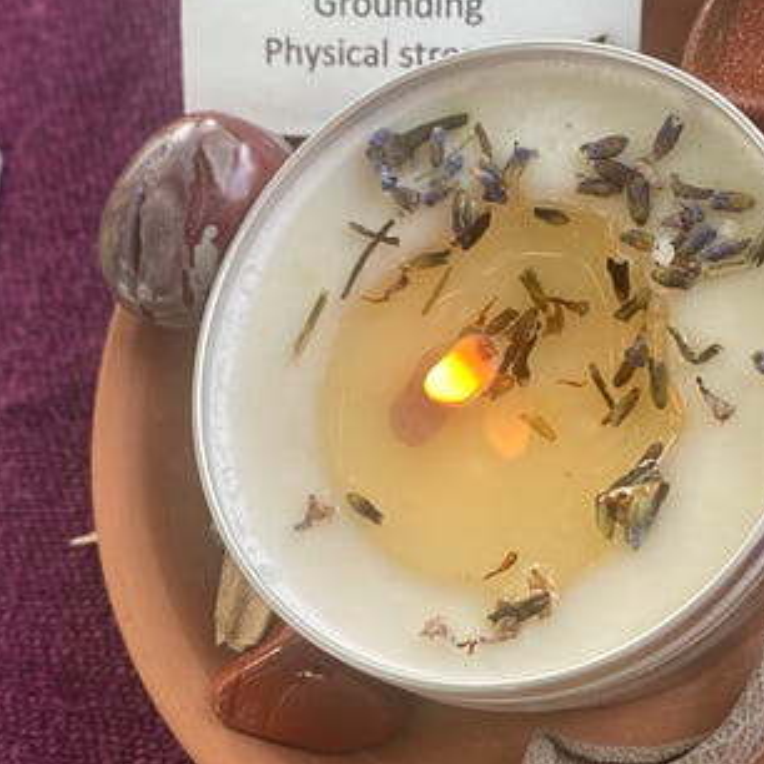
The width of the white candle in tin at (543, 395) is 0.067 m.
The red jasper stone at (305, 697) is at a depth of 0.265 m.
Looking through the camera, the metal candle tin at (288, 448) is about 0.271 m away.
